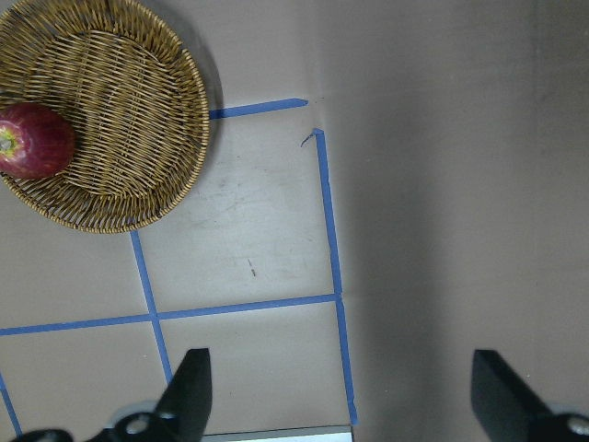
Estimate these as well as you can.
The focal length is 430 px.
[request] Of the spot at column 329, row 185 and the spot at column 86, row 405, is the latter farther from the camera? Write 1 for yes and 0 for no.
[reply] 1
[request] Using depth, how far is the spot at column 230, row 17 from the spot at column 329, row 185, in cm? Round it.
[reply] roughly 21 cm
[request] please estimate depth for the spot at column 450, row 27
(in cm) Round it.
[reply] roughly 44 cm
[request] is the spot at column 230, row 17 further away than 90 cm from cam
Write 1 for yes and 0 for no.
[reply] 0
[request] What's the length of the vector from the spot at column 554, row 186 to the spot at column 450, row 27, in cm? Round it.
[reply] roughly 21 cm
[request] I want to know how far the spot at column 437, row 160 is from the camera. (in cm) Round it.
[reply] roughly 48 cm
